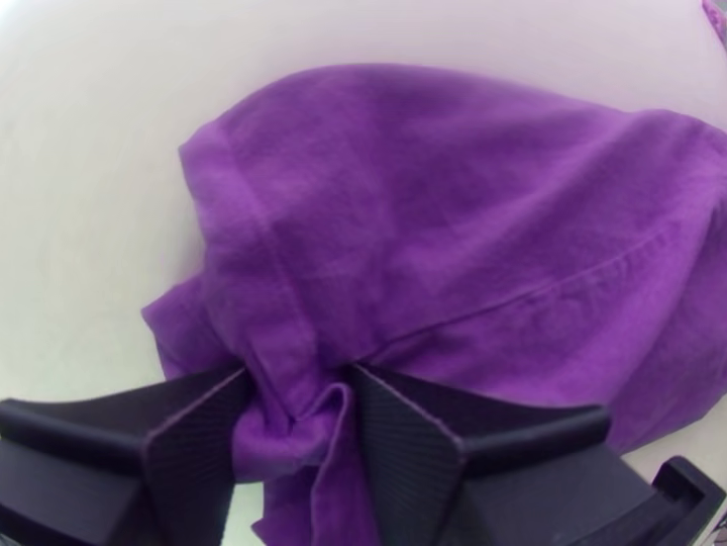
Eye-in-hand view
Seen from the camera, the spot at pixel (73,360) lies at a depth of eleven centimetres.
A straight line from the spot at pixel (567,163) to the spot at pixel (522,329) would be seven centimetres long.
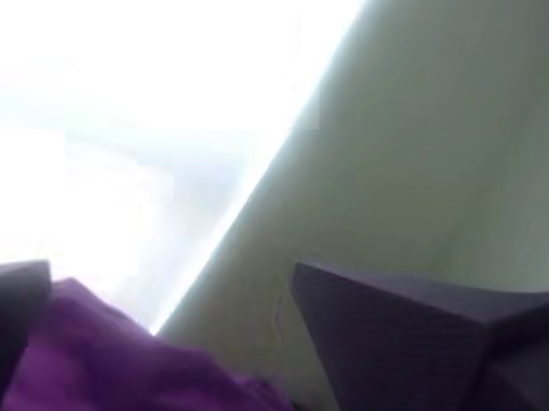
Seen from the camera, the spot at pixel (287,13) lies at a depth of fifty-seven centimetres.
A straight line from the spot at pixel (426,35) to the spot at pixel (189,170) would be fifty-seven centimetres long.
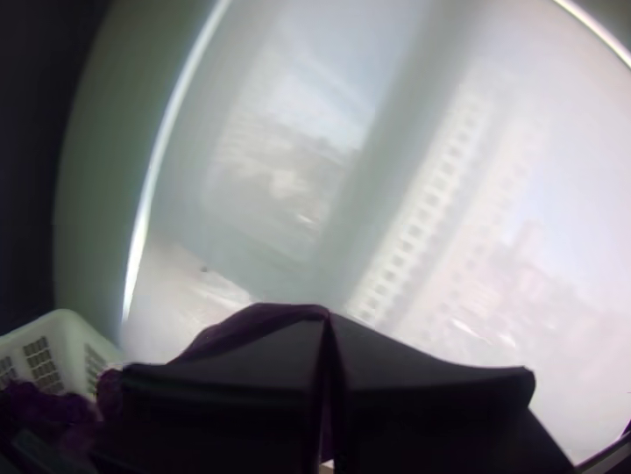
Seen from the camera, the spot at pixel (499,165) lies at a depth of fifty-five centimetres.
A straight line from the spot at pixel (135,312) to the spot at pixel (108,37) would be ninety-two centimetres long.
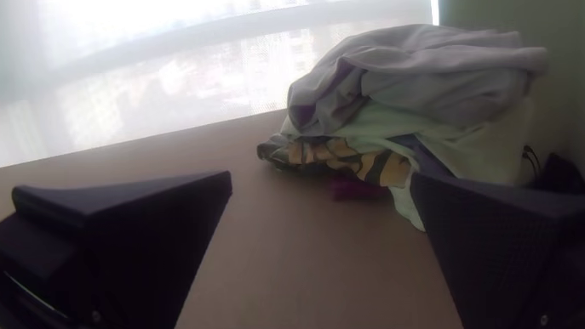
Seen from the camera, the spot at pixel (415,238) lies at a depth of twenty-four centimetres.
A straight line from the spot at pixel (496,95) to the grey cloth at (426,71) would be six centimetres long.
